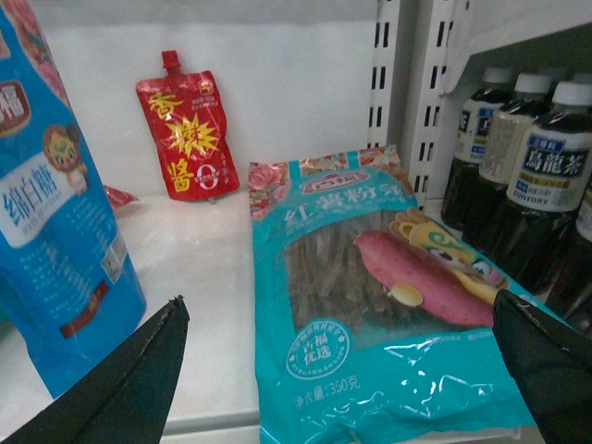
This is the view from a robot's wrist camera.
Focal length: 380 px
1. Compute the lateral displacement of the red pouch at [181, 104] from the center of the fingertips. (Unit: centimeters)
Left by 15.1 centimeters
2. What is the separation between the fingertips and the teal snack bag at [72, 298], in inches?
About 7.5 inches
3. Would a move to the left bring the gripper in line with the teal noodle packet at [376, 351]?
No
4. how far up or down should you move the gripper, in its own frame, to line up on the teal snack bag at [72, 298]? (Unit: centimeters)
Down by 7.6 centimeters
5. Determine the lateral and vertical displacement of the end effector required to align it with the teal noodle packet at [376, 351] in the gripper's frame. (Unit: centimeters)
Right by 3.4 centimeters, then down by 10.0 centimeters
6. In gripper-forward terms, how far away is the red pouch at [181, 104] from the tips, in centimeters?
About 38.2 centimeters
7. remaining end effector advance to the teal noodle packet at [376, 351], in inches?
About 3.0 inches
